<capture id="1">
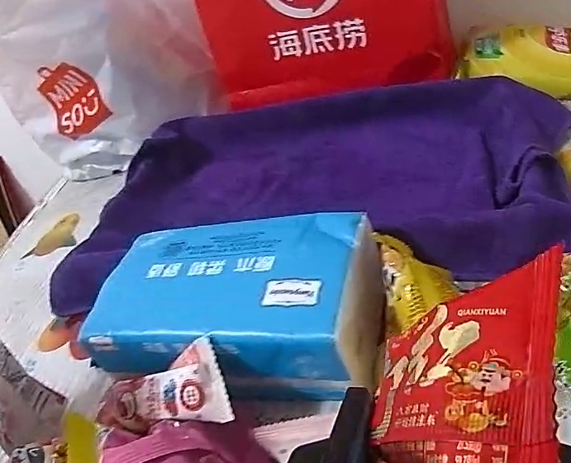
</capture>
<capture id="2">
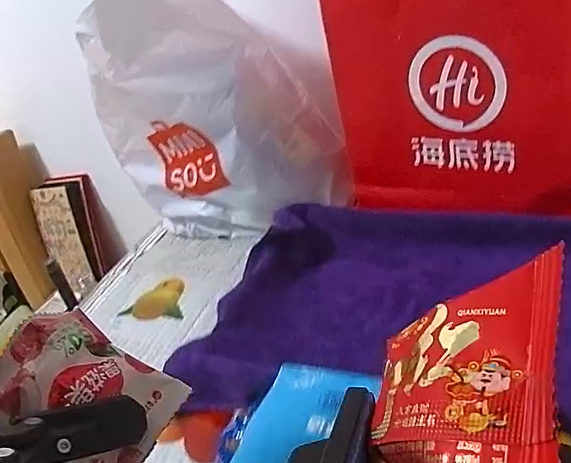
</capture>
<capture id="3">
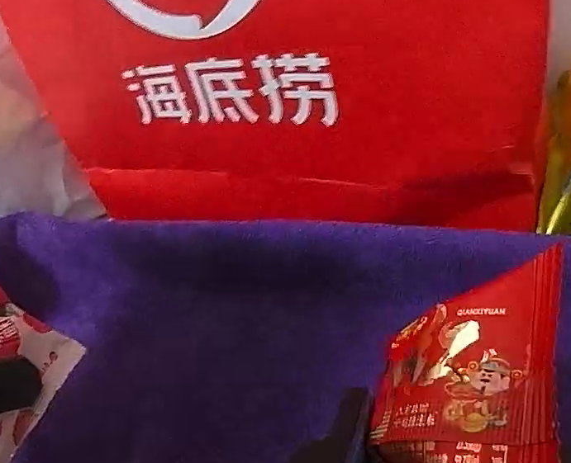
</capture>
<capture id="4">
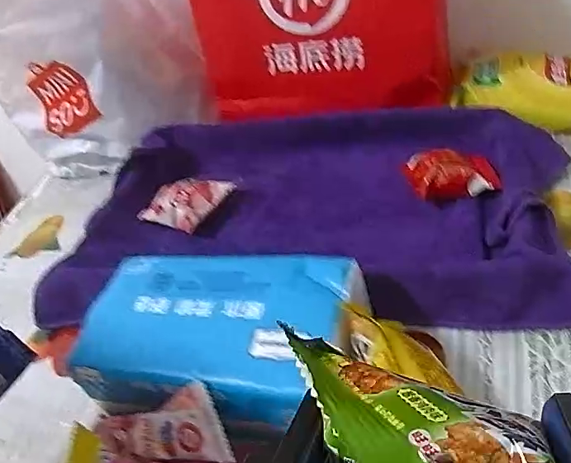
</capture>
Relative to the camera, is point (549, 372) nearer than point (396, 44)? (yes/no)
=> Yes
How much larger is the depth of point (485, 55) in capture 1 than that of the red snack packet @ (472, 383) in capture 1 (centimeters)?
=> 34.3cm
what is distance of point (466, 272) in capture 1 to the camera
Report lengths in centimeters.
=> 27.0cm
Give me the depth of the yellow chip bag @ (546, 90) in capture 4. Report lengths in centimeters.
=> 40.5cm
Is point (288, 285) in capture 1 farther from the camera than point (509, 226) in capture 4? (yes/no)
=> No
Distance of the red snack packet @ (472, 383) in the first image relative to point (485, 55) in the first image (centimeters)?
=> 41.8cm
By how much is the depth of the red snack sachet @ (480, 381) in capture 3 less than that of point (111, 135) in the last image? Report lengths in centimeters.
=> 44.4cm
